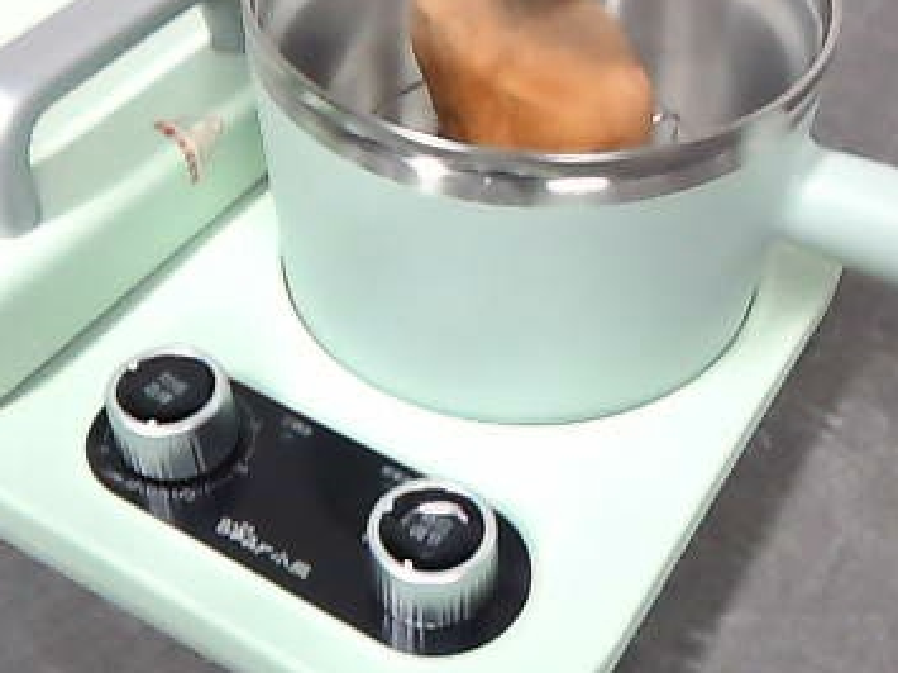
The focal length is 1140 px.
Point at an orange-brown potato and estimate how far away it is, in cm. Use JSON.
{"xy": [529, 67], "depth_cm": 30.5}
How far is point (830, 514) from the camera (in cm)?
38.4
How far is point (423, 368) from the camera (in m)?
0.32
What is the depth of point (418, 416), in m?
0.33
